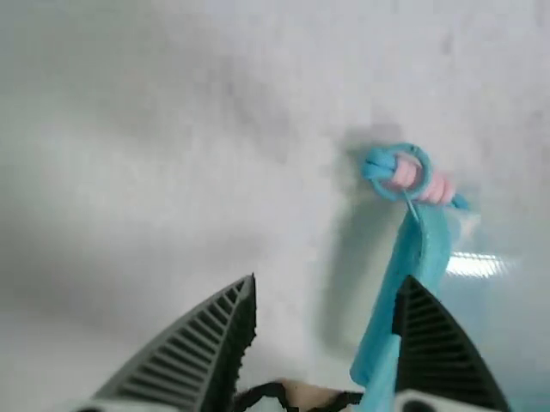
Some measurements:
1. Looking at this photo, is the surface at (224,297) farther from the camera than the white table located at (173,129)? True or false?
false
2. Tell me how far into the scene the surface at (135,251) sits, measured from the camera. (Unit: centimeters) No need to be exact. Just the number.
19
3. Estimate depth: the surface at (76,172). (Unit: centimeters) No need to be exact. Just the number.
16
